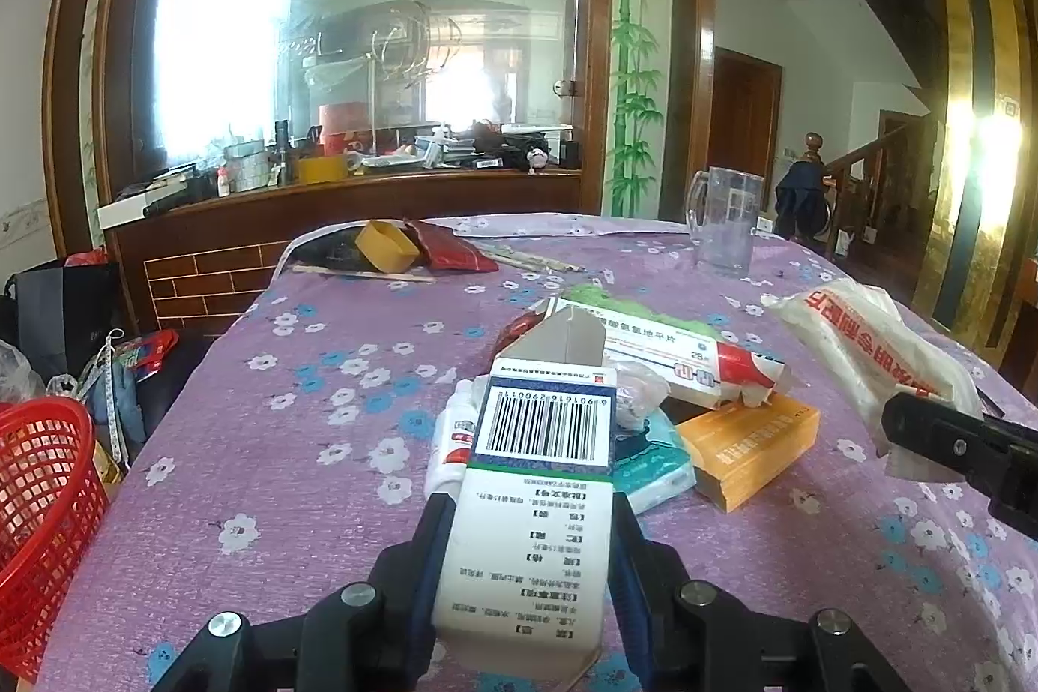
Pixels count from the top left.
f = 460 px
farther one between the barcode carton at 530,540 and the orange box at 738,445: the orange box
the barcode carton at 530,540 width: 1.3 inches
